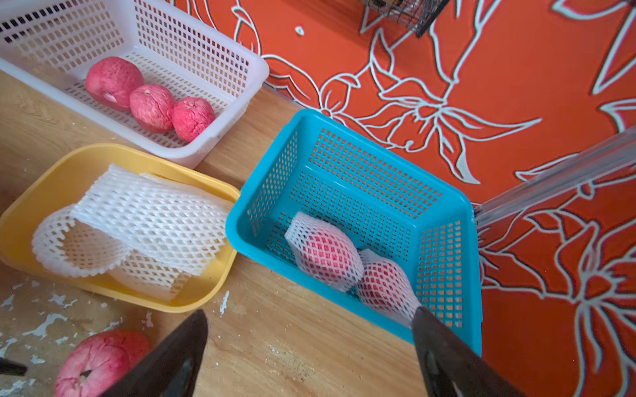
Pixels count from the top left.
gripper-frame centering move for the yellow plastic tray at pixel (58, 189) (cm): left by 32.7, then down by 3.5
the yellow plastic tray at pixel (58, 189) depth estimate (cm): 28.5
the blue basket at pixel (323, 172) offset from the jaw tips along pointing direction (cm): 36.7
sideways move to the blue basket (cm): right by 2.1
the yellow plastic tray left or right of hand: left
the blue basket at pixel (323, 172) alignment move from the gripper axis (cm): right by 2.1, then down by 8.1
